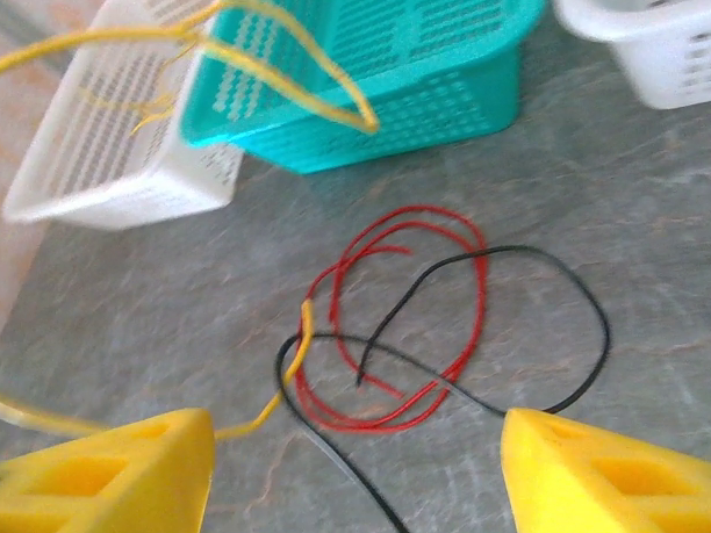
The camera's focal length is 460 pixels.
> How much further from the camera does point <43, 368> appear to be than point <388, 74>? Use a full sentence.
The depth gap between point <388, 74> and the farther point <43, 368> is 260 mm.
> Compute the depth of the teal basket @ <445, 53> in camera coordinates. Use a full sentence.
The teal basket @ <445, 53> has a depth from the camera of 231 mm.
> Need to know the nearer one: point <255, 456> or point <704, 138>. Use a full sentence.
Of point <255, 456> and point <704, 138>, the shallower in depth is point <704, 138>.
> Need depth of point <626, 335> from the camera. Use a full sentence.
Measured from the camera, point <626, 335> is 236 mm away.
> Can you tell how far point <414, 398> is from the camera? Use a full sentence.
The range from the camera to point <414, 398> is 275 mm.
